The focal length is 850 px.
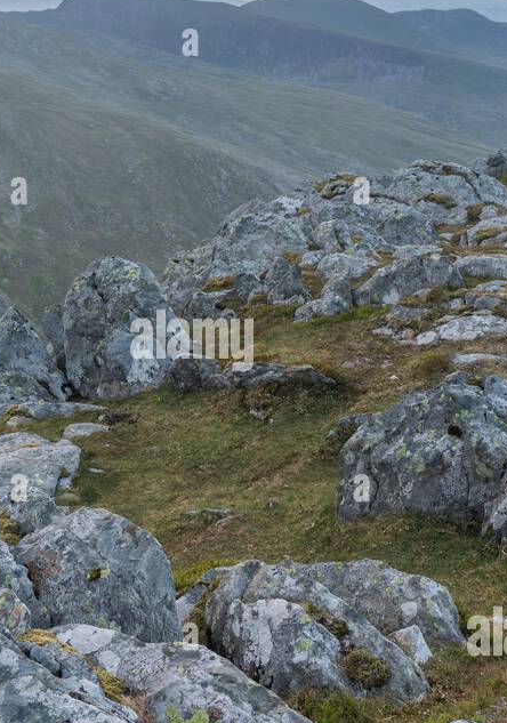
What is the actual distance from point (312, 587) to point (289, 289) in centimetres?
4616

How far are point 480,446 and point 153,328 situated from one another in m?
29.4

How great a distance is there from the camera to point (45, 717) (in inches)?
601

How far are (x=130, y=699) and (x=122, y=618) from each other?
5792mm

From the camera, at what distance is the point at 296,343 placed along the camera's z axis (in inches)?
2346

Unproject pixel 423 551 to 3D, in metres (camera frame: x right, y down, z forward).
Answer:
(6.39, 7.23, 32.57)

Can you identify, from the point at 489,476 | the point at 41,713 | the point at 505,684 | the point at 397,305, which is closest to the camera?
the point at 41,713

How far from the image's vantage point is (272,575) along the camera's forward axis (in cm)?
2536

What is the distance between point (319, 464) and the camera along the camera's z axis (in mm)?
42299

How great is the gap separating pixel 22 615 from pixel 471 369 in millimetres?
33582

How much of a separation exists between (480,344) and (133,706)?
1545 inches

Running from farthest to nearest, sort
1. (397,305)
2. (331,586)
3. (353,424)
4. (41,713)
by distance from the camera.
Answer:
1. (397,305)
2. (353,424)
3. (331,586)
4. (41,713)

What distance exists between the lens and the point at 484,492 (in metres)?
33.6

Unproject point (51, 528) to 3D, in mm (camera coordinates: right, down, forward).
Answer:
(-6442, 5347, 26617)

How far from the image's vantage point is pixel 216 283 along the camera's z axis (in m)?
75.7

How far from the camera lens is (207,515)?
38.8 metres

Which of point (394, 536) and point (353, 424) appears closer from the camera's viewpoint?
point (394, 536)

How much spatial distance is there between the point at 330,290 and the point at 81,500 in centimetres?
2983

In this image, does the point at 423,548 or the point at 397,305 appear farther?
the point at 397,305

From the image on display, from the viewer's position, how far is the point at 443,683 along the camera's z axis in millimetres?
22996

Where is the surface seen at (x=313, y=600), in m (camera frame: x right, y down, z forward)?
(1.69, 6.82, 24.17)

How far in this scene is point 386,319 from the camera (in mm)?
59501

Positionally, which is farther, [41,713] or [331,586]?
[331,586]
